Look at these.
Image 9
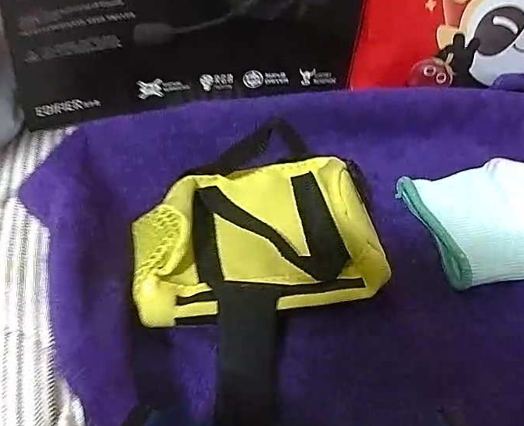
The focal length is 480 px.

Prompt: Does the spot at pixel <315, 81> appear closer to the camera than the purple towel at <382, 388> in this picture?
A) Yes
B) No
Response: B

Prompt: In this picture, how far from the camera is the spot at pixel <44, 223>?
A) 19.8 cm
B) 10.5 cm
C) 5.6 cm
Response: A

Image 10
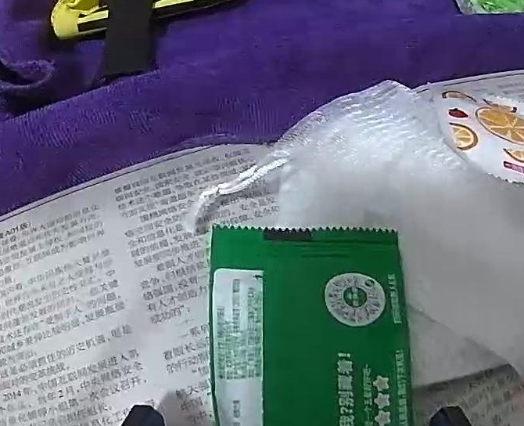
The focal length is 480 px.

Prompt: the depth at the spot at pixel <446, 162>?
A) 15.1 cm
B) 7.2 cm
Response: A

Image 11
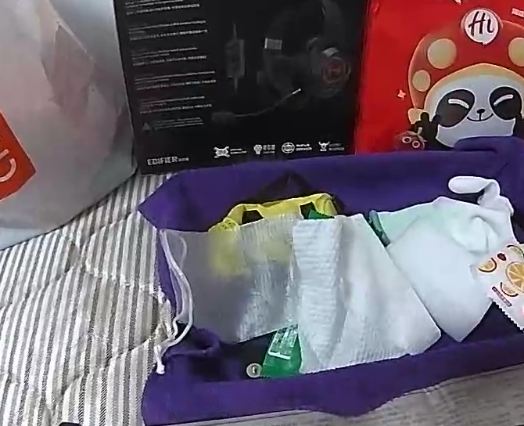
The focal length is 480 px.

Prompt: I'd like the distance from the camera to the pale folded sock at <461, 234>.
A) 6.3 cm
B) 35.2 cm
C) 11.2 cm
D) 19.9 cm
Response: B

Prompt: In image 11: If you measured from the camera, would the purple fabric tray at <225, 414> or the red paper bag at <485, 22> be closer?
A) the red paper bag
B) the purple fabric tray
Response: B

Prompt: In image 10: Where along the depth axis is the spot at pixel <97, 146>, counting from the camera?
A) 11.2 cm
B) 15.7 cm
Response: B

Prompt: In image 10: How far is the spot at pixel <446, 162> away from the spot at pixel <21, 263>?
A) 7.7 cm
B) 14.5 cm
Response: B

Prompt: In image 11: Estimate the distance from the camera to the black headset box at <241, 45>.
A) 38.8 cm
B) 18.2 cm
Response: A

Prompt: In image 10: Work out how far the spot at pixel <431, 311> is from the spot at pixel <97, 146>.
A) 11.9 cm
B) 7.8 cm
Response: A

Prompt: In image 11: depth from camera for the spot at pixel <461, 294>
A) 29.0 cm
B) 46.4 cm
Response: A

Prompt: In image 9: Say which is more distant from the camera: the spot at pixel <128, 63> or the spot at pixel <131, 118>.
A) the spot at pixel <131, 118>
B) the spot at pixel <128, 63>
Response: B

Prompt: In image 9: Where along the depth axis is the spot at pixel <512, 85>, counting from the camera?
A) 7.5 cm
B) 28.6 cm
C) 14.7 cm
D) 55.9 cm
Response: B

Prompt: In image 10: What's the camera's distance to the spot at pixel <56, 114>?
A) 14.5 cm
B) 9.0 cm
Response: A

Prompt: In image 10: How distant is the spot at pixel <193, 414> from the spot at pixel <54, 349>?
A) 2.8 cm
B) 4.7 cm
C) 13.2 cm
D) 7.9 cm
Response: B

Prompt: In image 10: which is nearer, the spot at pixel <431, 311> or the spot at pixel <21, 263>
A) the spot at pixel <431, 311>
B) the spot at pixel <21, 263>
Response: A

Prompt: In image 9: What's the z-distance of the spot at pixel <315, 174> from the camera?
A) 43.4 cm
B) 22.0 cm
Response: B

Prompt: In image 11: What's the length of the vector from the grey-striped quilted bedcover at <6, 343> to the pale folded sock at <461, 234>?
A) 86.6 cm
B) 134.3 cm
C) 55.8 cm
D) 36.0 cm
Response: D

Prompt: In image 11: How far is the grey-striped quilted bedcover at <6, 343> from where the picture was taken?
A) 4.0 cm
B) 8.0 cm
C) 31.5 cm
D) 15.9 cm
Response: C

